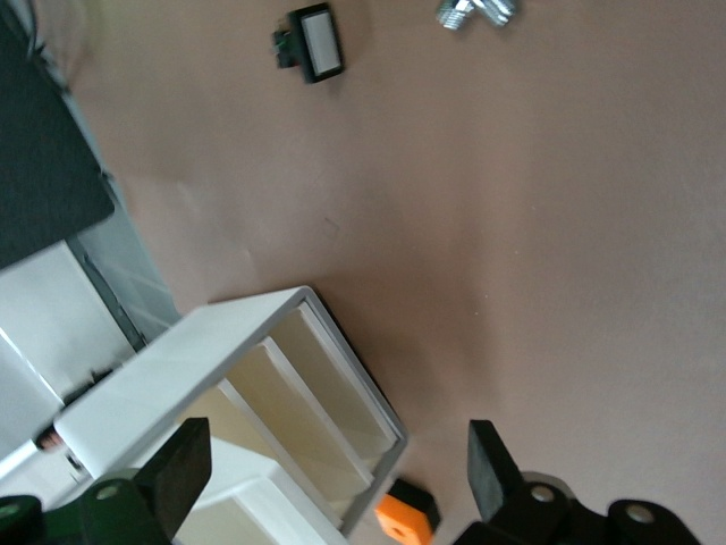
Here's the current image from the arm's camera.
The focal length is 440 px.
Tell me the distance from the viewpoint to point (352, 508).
56.9 cm

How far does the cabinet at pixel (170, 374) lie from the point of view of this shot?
52.3 cm

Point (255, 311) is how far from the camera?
55.2 cm

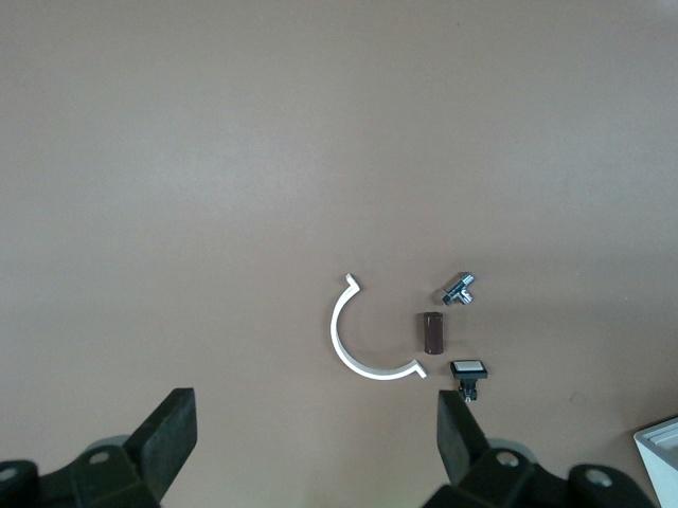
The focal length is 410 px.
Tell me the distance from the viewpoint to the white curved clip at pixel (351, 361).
64.5 cm

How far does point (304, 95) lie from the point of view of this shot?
61.2 cm

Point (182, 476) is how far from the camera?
70.1 cm

